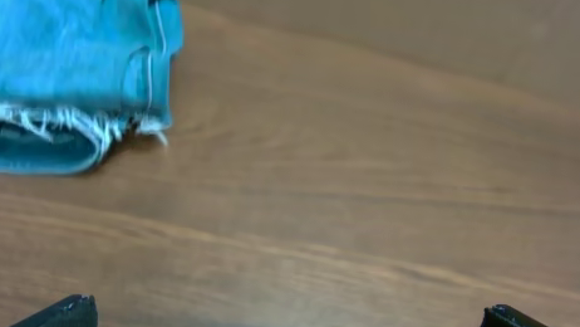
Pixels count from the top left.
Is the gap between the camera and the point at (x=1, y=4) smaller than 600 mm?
yes
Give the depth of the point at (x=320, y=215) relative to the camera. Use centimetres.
34.4 cm from the camera.
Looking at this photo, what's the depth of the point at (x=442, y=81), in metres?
Somewhere near 0.595 m.
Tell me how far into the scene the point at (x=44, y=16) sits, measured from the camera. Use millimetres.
Depth: 363 mm.
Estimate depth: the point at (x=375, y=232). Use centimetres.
It's about 34.6 cm away.
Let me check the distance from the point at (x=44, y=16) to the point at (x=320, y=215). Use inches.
They're about 11.8 in apart.
